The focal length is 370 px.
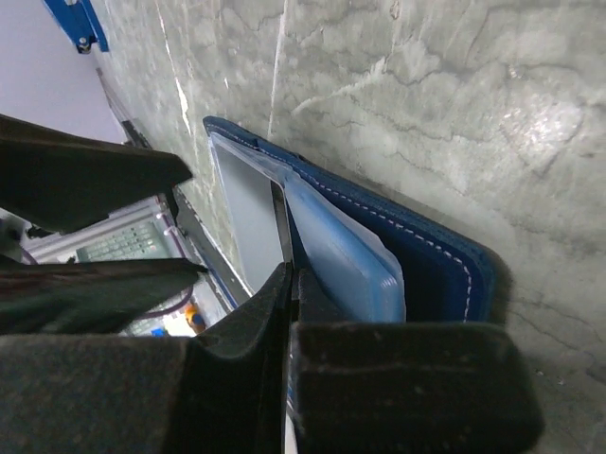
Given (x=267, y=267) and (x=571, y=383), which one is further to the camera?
(x=267, y=267)

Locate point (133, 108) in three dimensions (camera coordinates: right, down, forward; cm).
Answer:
(-21.9, -14.4, 45.8)

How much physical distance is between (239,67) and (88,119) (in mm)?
692

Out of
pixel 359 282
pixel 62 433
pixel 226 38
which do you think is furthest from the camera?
pixel 226 38

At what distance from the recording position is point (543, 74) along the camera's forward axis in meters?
0.052

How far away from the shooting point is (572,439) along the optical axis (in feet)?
0.238

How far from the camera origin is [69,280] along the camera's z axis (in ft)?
0.379

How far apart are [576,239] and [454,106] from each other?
0.097 ft

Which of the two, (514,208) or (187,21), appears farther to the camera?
(187,21)

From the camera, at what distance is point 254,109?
14.2 cm

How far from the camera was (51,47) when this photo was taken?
0.593 meters

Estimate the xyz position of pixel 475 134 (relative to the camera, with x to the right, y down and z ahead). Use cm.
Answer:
(2.9, -1.6, 6.5)

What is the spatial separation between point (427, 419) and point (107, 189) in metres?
0.170

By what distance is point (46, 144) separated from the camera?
149 millimetres

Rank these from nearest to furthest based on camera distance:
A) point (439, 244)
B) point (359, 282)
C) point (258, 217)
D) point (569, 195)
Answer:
point (569, 195)
point (439, 244)
point (359, 282)
point (258, 217)

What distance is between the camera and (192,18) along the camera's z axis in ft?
0.527

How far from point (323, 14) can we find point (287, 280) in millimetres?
77

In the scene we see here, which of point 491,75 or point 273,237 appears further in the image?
point 273,237

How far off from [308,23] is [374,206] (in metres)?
0.049

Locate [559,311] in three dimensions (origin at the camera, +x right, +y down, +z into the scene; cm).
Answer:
(4.3, 1.5, 6.4)

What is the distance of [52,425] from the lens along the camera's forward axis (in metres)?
0.028

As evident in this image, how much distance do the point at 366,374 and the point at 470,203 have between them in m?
0.050

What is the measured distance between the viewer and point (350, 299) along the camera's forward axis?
0.108m
